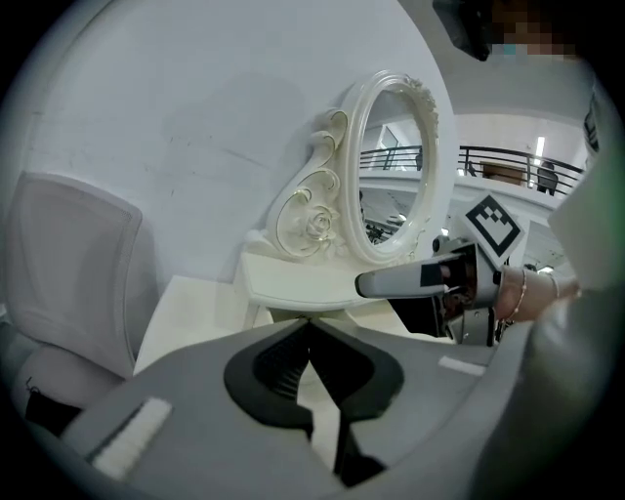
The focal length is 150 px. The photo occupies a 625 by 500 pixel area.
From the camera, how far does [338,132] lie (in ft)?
0.796

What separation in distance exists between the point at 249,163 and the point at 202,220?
136mm

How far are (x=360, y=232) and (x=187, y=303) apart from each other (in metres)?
0.388

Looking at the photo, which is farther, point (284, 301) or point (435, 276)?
point (284, 301)

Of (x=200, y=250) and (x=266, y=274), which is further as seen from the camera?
(x=200, y=250)

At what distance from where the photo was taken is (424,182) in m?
0.523

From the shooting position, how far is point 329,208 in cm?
30.4

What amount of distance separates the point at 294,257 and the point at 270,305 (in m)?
0.149

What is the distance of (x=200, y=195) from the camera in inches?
8.59

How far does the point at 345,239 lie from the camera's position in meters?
0.357

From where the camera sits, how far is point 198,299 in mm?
212

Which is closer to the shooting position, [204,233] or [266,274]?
[266,274]

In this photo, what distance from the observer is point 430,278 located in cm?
10.5

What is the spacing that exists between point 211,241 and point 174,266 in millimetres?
93

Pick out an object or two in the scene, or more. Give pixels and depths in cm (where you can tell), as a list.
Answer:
- vanity shelf (292, 284): 21.4 cm
- mirror (391, 165)

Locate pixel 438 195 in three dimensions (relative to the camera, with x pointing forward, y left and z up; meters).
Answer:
(0.622, -0.701, 0.286)

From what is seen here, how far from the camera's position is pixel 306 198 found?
268 millimetres

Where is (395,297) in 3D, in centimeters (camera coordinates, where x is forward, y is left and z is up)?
(11.6, -7.6, -4.4)
